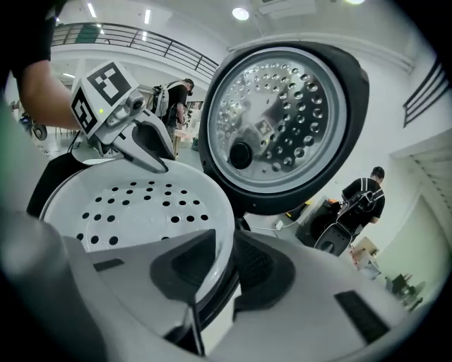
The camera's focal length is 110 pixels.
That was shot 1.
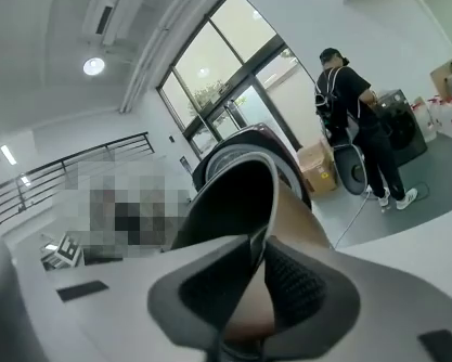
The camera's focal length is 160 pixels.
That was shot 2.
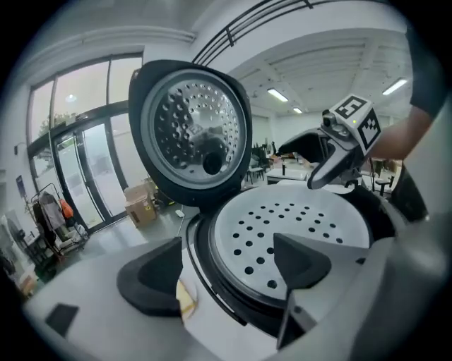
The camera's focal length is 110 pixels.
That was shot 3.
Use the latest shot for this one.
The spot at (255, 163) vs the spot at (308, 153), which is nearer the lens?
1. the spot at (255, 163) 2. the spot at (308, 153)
2
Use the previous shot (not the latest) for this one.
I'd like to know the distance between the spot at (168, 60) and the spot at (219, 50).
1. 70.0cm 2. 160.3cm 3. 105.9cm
2
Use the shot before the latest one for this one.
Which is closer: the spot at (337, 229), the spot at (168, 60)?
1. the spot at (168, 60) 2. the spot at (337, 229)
2
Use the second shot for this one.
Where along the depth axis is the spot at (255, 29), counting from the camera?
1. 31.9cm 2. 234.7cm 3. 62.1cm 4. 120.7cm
2
